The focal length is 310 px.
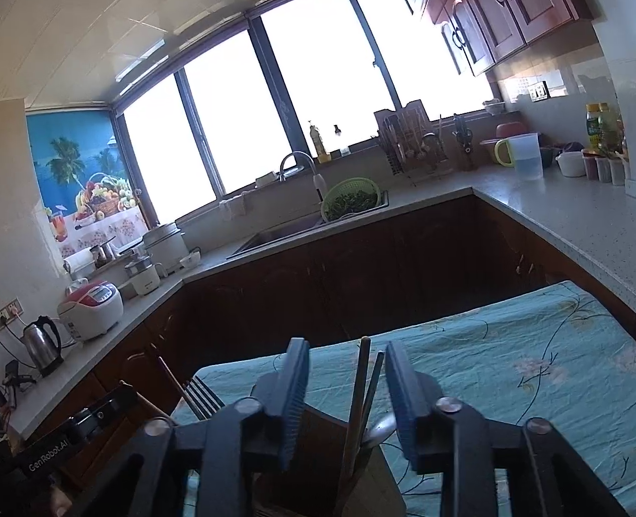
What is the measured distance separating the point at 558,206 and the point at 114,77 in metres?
2.361

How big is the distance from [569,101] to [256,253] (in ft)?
4.907

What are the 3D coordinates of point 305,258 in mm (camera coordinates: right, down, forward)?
(-51, 0, 1268)

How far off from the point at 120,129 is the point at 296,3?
1.419m

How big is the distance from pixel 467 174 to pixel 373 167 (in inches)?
20.85

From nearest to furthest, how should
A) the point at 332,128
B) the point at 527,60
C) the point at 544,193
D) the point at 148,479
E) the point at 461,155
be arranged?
the point at 148,479 < the point at 544,193 < the point at 527,60 < the point at 461,155 < the point at 332,128

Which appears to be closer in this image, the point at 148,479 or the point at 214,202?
the point at 148,479

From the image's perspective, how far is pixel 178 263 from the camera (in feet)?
5.178

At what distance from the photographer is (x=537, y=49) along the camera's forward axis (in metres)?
0.694

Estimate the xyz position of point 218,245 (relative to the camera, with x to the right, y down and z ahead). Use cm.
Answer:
(-62.5, -8.3, 187.2)

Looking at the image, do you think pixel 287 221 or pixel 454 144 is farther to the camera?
pixel 287 221

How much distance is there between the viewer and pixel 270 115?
168.8 centimetres

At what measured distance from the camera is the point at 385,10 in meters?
1.371

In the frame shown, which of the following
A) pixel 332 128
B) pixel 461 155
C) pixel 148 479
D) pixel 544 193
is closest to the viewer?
pixel 148 479

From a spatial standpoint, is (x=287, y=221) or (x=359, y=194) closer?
(x=359, y=194)

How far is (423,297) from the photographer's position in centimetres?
123.6

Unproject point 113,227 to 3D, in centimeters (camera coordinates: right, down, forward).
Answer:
(-123.4, -19.2, 154.6)

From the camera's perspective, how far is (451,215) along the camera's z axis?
42.98 inches

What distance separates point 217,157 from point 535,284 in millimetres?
1807

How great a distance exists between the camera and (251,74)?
1.604 metres

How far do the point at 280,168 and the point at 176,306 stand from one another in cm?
89.5

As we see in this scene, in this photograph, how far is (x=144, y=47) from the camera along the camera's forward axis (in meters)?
1.317

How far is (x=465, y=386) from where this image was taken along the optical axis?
0.973 ft
